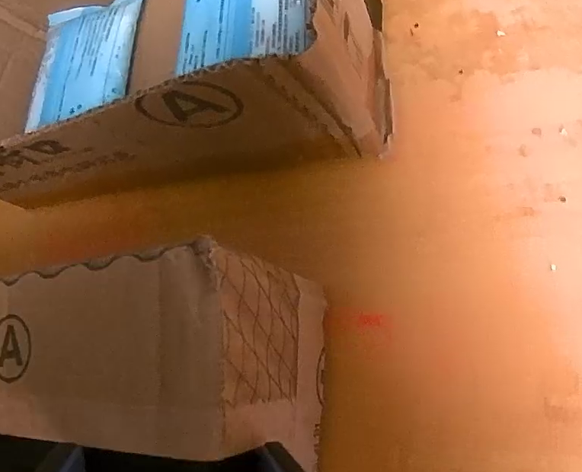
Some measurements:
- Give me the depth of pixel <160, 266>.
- ~134 millimeters
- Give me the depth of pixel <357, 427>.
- ~206 millimeters
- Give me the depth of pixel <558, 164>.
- ~197 millimeters
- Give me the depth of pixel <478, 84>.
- ~218 millimeters
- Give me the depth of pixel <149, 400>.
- ~128 millimeters
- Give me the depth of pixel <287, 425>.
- ~154 millimeters
